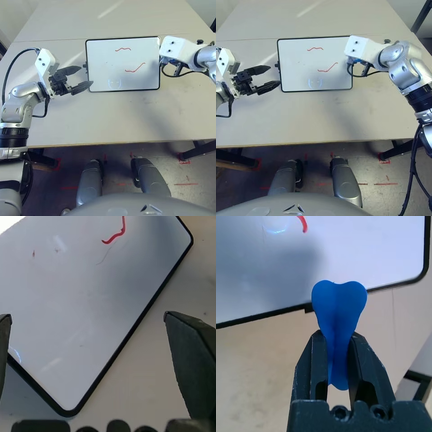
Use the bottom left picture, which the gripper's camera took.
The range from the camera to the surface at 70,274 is 242 mm.
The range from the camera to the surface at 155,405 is 226 mm.
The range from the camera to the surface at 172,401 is 229 mm.
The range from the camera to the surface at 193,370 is 102 mm.
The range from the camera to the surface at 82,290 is 246 mm.
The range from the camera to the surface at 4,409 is 206 mm.
